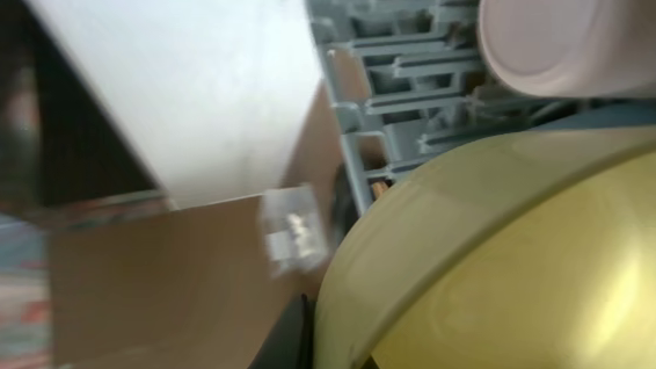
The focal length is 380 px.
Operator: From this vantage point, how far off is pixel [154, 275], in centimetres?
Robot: 106.8
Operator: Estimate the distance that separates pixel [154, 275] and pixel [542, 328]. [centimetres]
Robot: 112.3
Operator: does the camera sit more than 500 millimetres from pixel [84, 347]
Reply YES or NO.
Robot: YES
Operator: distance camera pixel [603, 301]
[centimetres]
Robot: 12.0
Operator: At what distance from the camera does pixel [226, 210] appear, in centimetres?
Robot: 117.9
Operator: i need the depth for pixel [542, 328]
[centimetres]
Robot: 12.4
